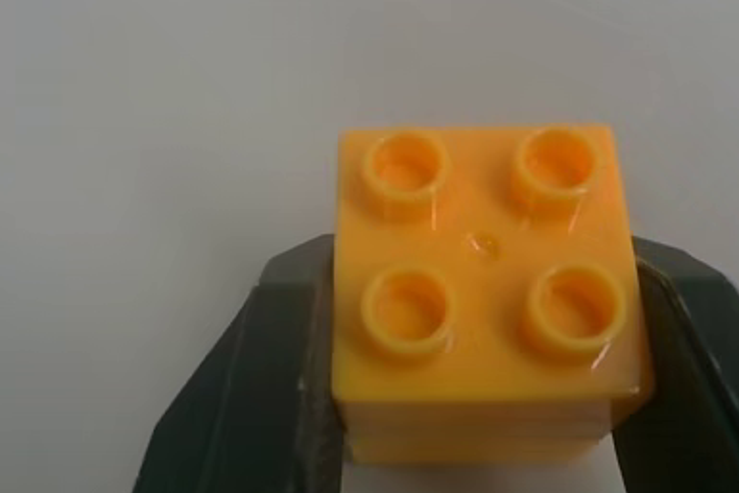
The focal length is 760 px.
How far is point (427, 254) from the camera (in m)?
0.082
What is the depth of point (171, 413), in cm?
6.4
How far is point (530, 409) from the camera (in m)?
0.078
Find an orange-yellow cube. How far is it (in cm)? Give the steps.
Pixel: (488, 319)
Endpoints: (335, 296), (638, 292)
Size in the image = sqrt((638 - 335)**2 + (296 - 292)**2) = 303 px
Actual size ~ 3.2 cm
Depth = focal length * actual size / size in the image = 760 * 3.2 / 303 = 8.0 cm
